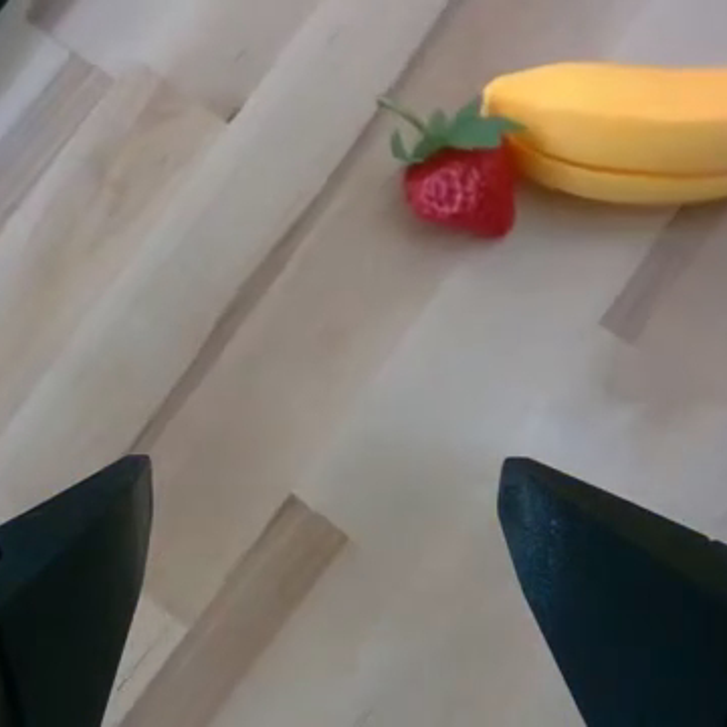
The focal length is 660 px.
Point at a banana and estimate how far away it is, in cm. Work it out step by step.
Location: (641, 134)
Endpoints: (661, 69), (664, 203)
Apparent span = sqrt((664 - 661)**2 + (203 - 69)**2) = 134 px
Real span ~ 3.5 cm
Depth = focal length * real span / apparent span = 660 * 3.5 / 134 = 17.2 cm
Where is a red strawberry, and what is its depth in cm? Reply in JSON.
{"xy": [457, 180], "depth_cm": 17.8}
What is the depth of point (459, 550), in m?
0.19
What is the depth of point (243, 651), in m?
0.20
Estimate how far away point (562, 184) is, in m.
0.19
